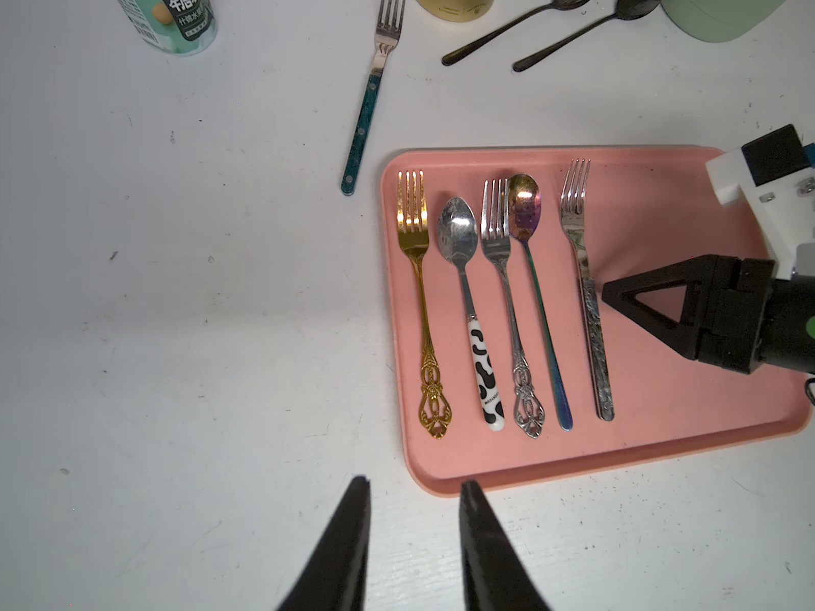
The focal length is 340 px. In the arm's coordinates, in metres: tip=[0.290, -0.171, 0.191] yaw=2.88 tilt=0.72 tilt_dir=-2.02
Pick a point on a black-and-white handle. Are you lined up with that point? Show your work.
Black-and-white handle: at (493, 414)
Where the gripper would land if it went straight down: (382, 425)
Error right in the picture ≈ 0.086 m
Error up in the picture ≈ 0.007 m
Picture right, in the arm's axes = (cos(yaw), sin(yaw)) = (cos(2.88), sin(2.88)) = (-0.966, 0.259)
Picture up, in the arm's axes = (-sin(yaw), cos(yaw)) = (-0.259, -0.966)
Move = error right × picture right + error up × picture up = 0.086 × (-0.966, 0.259) + 0.007 × (-0.259, -0.966) = (-0.085, 0.016) m
New position = tip + move = (0.290, -0.171) + (-0.085, 0.016) = (0.205, -0.155) m
Length of the move = √((-0.085)² + 0.016²) = 0.086 m
Lined up (within 0.02 m)? 0.086 ≥ 0.02, so no
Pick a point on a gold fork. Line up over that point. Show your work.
Gold fork: at (412, 204)
Where the gripper would land if it went straight down: (382, 425)
Error right in the picture ≈ 0.021 m
Error up in the picture ≈ 0.171 m
Picture right, in the arm's axes = (cos(yaw), sin(yaw)) = (cos(2.88), sin(2.88)) = (-0.966, 0.259)
Picture up, in the arm's axes = (-sin(yaw), cos(yaw)) = (-0.259, -0.966)
Move = error right × picture right + error up × picture up = 0.021 × (-0.966, 0.259) + 0.171 × (-0.259, -0.966) = (-0.065, -0.160) m
New position = tip + move = (0.290, -0.171) + (-0.065, -0.160) = (0.225, -0.331) m
Length of the move = √((-0.065)² + (-0.160)²) = 0.173 m
Lined up before the move (within 0.02 m)? 0.173 ≥ 0.02, so no
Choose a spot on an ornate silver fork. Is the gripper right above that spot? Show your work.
Ornate silver fork: at (531, 416)
Where the gripper would land if it went straight down: (382, 425)
Error right in the picture ≈ 0.122 m
Error up in the picture ≈ 0.004 m
Picture right, in the arm's axes = (cos(yaw), sin(yaw)) = (cos(2.88), sin(2.88)) = (-0.966, 0.259)
Picture up, in the arm's axes = (-sin(yaw), cos(yaw)) = (-0.259, -0.966)
Move = error right × picture right + error up × picture up = 0.122 × (-0.966, 0.259) + 0.004 × (-0.259, -0.966) = (-0.119, 0.028) m
New position = tip + move = (0.290, -0.171) + (-0.119, 0.028) = (0.171, -0.143) m
Length of the move = √((-0.119)² + 0.028²) = 0.122 m
Lined up (within 0.02 m)? 0.122 ≥ 0.02, so no
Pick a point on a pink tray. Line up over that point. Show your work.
Pink tray: at (687, 406)
Where the gripper would land if it went straight down: (382, 425)
Error right in the picture ≈ 0.271 m
Error up in the picture ≈ 0.009 m
Picture right, in the arm's axes = (cos(yaw), sin(yaw)) = (cos(2.88), sin(2.88)) = (-0.966, 0.259)
Picture up, in the arm's axes = (-sin(yaw), cos(yaw)) = (-0.259, -0.966)
Move = error right × picture right + error up × picture up = 0.271 × (-0.966, 0.259) + 0.009 × (-0.259, -0.966) = (-0.264, 0.061) m
New position = tip + move = (0.290, -0.171) + (-0.264, 0.061) = (0.026, -0.110) m
Length of the move = √((-0.264)² + 0.061²) = 0.271 m
Lined up before the move (within 0.02 m)? 0.271 ≥ 0.02, so no
